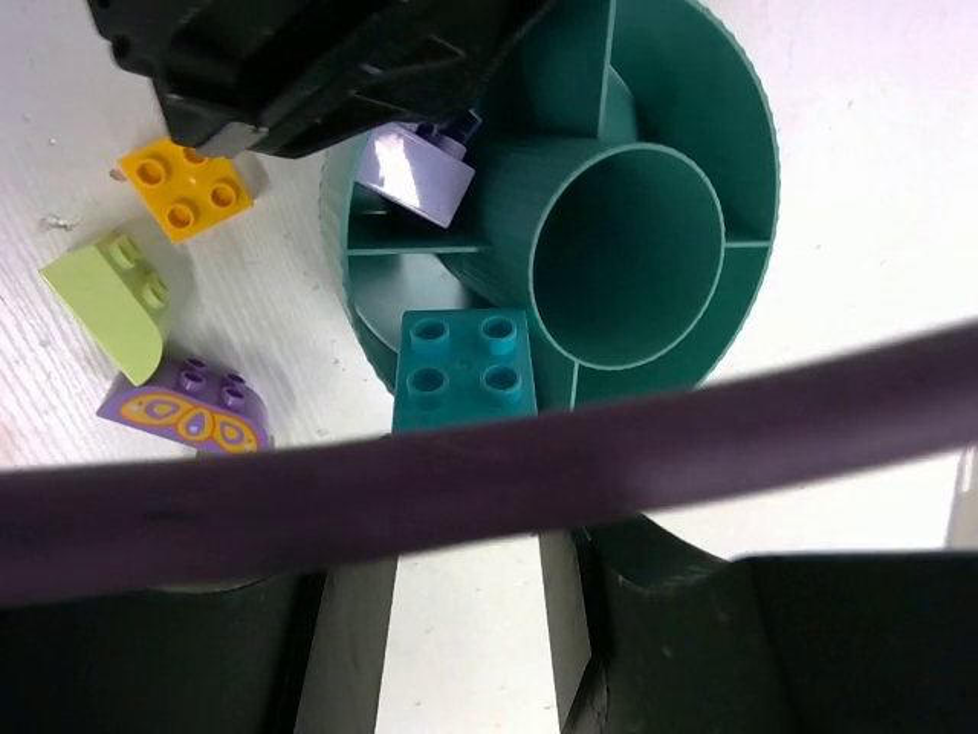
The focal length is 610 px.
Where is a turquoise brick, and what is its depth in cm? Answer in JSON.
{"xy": [463, 366], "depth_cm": 13.5}
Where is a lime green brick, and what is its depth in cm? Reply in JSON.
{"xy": [110, 286], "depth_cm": 19.9}
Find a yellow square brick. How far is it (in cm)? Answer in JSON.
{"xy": [191, 191], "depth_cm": 20.8}
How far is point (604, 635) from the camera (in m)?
0.061
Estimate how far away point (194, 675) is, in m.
0.051
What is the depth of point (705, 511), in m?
0.396
